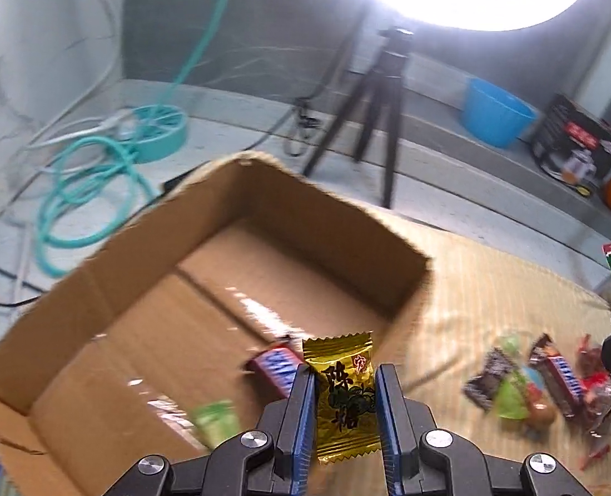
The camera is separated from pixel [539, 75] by 41 cm.
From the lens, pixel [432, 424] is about 8 cm away.
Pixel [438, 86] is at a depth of 48 cm.
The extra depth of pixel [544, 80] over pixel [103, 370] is 23 cm.
